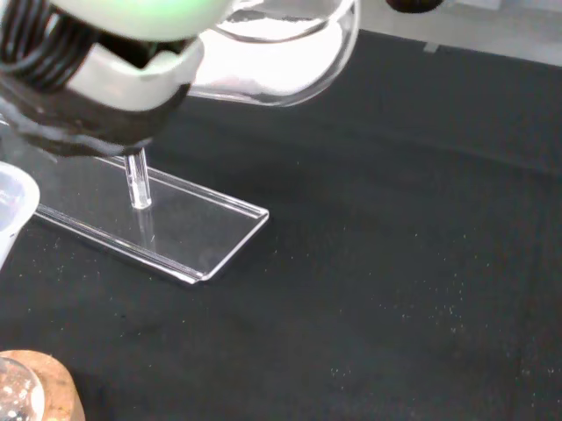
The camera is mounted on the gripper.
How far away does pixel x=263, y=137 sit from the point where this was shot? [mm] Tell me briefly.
The z-distance from the camera to pixel x=263, y=137 is 557 millimetres.
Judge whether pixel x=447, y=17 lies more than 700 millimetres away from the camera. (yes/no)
Yes
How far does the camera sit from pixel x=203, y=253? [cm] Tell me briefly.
Relative to the camera, pixel x=203, y=253 sits at a depth of 40.7 centimetres.
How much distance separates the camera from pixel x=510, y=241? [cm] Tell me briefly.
Pixel x=510, y=241 lies at roughly 43.7 centimetres from the camera.
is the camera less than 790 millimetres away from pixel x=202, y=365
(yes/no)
Yes
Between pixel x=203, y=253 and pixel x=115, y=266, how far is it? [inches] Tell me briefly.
The distance of pixel x=115, y=266 from pixel x=203, y=253 is about 2.5 inches.
